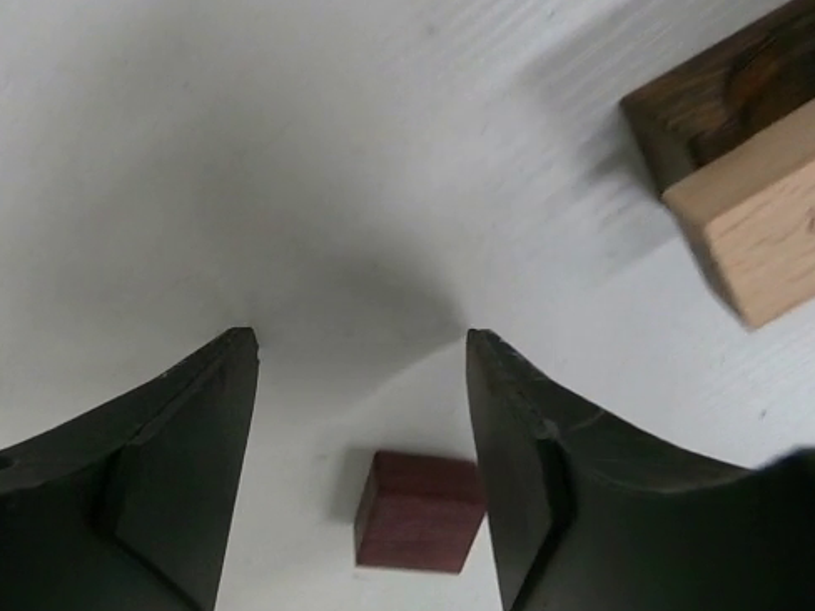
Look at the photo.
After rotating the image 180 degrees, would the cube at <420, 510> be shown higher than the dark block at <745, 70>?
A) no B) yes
B)
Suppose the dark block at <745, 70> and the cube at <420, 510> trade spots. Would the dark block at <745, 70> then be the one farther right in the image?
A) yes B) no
B)
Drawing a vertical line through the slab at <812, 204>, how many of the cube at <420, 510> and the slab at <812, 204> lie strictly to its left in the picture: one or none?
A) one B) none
A)
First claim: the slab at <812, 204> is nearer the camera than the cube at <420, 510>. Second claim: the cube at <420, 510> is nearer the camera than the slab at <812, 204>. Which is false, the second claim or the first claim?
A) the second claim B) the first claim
A)
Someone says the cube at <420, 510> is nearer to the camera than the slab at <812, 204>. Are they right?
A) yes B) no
B)
